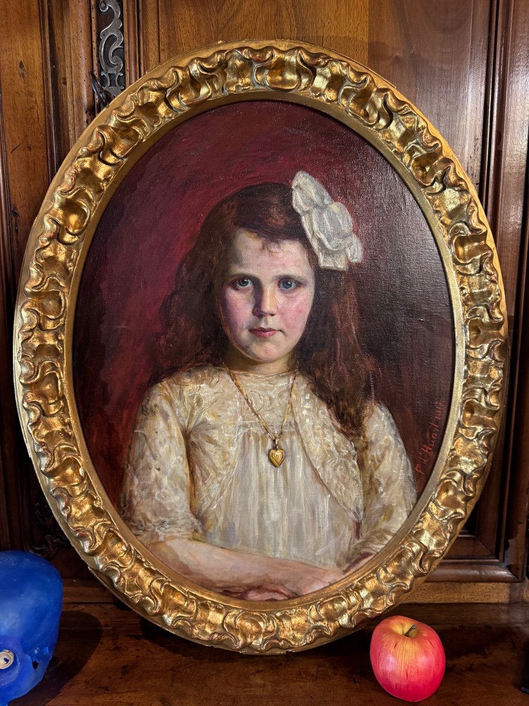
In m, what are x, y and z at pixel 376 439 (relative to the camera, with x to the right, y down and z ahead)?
(0.19, 0.15, 0.87)

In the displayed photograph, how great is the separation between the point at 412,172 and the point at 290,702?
2.80 ft

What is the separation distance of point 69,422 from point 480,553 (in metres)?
0.82

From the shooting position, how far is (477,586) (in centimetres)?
100

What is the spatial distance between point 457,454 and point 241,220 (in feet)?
1.75

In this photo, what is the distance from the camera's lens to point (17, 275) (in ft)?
3.06

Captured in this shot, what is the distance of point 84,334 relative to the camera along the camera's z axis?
0.83 metres

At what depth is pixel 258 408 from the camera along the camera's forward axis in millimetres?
855

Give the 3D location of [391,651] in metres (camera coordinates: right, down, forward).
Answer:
(0.19, 0.46, 0.77)

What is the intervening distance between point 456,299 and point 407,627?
0.54 metres

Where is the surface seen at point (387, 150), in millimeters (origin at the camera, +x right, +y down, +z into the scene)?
(199, -328, 823)

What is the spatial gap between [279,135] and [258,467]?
0.55 metres

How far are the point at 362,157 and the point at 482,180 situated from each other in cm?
26

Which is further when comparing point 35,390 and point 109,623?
point 109,623

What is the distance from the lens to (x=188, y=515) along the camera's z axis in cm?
85

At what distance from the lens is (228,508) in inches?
33.8

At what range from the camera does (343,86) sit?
80 centimetres

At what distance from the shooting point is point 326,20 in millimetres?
884

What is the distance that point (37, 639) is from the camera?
761 millimetres
